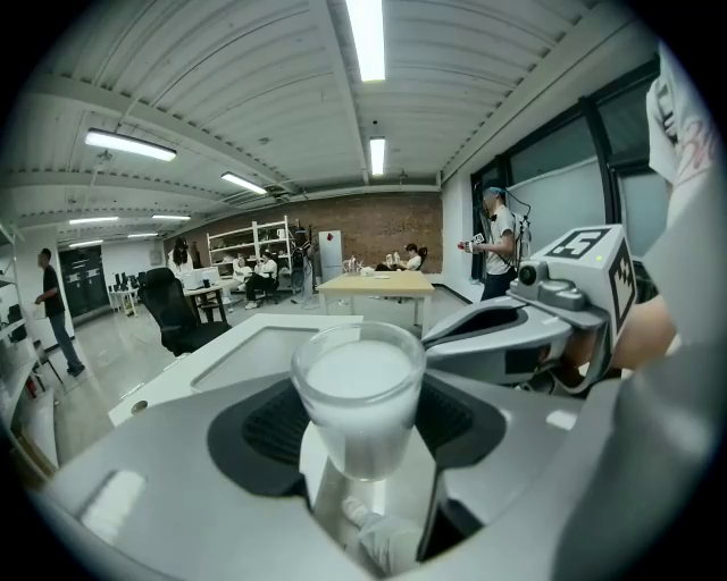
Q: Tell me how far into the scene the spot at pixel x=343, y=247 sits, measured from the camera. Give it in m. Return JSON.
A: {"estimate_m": 4.112}
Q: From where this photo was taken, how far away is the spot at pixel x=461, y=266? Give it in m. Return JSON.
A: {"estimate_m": 2.973}
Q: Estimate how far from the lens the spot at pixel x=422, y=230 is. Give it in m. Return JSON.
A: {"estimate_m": 3.827}
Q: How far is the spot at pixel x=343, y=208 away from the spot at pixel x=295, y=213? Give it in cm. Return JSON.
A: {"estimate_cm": 124.6}
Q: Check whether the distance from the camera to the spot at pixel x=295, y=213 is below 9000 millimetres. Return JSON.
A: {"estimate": true}
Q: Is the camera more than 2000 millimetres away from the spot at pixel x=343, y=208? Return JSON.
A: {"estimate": true}
